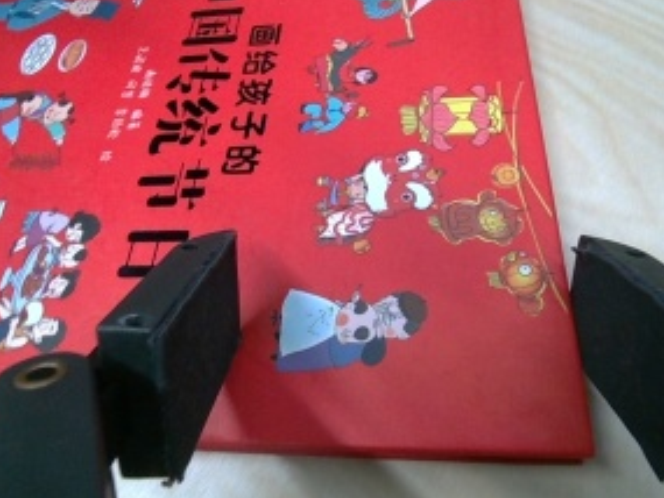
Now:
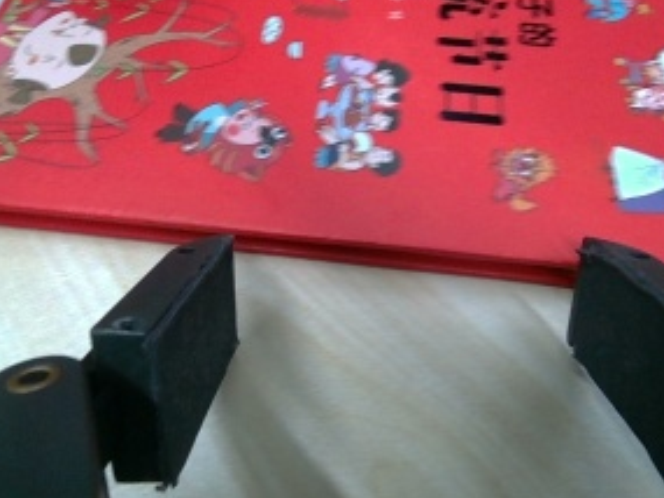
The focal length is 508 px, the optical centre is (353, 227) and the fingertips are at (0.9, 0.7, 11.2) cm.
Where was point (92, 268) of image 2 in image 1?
out of view
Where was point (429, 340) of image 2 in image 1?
out of view
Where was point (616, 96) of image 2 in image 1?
[307, 225]
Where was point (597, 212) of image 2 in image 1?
[252, 375]
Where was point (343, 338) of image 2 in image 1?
out of view
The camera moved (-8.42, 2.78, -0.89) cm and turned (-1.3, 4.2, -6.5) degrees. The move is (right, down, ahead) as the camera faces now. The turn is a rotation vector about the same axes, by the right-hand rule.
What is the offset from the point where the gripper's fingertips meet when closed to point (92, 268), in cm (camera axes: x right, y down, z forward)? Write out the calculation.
Match in image 1: out of view, so can't triangulate
Depth ≈ 11.3 cm
Right of the camera = (x - centre x) × depth / focal length = (92 - 353) × 11.3 / 508 = -5.8 cm
Down from the camera = (y - centre y) × depth / focal length = (268 - 227) × 11.3 / 508 = 0.9 cm
From the fingertips = (right, down, depth) - fingertips = (-5.8, 0.9, 11.3) - (0.9, 0.7, 11.2) = (-6.7, 0.2, 0.1) cm
Between the fingers? no
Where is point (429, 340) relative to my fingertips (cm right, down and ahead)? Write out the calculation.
Match in image 1: out of view, so can't triangulate
Depth ≈ 10.7 cm
Right of the camera = (x - centre x) × depth / focal length = (429 - 353) × 10.7 / 508 = 1.6 cm
Down from the camera = (y - centre y) × depth / focal length = (340 - 227) × 10.7 / 508 = 2.4 cm
From the fingertips = (right, down, depth) - fingertips = (1.6, 2.4, 10.7) - (0.9, 0.7, 11.2) = (0.7, 1.7, -0.5) cm
Between the fingers? maybe
